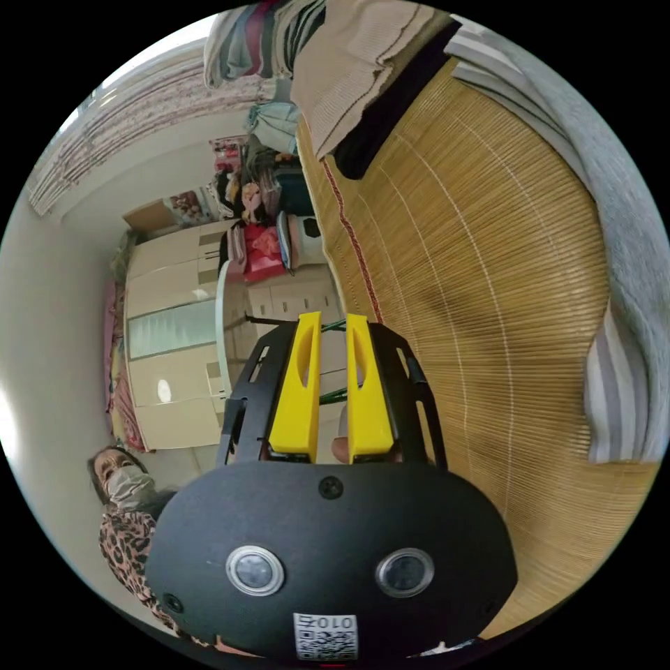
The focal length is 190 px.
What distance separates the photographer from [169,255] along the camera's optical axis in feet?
5.129

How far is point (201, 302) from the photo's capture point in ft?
5.339

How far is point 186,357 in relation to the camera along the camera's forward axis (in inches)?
60.53

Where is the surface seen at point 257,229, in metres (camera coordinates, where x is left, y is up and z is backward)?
(0.673, 0.963, -1.427)

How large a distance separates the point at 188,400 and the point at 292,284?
1491mm

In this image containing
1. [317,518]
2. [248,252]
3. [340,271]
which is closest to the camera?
[317,518]

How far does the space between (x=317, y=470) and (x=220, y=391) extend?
75.91 inches

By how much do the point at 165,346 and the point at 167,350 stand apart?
0.046 meters

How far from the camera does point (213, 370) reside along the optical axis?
159.9 cm

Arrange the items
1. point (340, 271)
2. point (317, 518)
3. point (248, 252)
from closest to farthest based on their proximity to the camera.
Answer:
point (317, 518), point (340, 271), point (248, 252)

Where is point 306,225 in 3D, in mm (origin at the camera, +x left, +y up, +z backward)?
(226, 897, -1333)

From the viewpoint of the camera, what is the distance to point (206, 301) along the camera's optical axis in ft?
5.388

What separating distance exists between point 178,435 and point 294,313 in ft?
5.518

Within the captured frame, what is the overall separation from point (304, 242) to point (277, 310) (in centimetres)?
65.3

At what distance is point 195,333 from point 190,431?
0.945 m

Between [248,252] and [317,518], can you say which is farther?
[248,252]

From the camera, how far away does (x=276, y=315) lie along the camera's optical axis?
1.704m

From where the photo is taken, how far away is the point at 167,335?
4.936 ft

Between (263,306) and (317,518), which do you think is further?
(263,306)

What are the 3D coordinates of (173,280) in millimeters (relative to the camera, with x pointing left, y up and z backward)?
(1696, 656, -1556)

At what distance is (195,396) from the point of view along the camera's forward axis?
4.974ft

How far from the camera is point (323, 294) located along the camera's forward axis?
1816mm

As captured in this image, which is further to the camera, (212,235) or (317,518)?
(212,235)
